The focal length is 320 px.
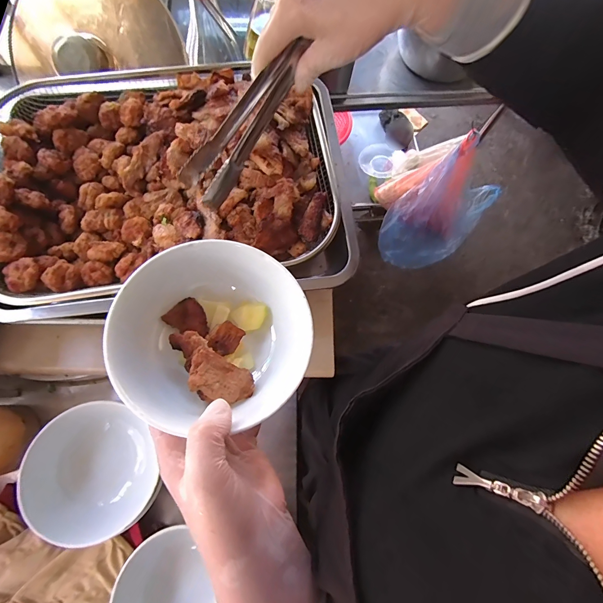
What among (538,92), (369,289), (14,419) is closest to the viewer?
(538,92)

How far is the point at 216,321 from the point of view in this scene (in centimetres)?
28.5

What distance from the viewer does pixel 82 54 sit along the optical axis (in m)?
0.379

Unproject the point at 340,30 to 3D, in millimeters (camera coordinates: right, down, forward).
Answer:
(28, -201, 237)

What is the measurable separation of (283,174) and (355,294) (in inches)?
41.92

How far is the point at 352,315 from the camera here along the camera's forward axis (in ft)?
4.398

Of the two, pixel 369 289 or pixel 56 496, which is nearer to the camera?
pixel 56 496

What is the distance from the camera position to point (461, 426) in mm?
194

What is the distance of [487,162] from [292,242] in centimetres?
157.4

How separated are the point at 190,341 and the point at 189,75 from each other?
1.061 feet

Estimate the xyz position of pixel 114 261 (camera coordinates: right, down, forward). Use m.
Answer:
(-0.197, -0.042, 0.332)

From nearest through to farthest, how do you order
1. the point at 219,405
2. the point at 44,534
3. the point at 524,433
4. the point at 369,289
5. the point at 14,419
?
the point at 524,433
the point at 219,405
the point at 44,534
the point at 14,419
the point at 369,289

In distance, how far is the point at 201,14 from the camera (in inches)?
16.15

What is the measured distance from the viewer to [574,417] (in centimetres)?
15.7

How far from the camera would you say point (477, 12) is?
22.0 centimetres

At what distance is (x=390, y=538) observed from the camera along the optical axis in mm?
186

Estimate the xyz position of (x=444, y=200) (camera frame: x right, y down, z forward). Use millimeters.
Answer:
(422, -299, 965)

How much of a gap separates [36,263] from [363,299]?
1191mm

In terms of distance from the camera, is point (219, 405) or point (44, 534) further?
point (44, 534)

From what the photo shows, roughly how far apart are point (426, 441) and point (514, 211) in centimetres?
175.6

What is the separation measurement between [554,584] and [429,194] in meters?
0.938

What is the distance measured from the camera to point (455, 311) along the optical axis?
0.257m

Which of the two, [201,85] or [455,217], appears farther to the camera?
[455,217]
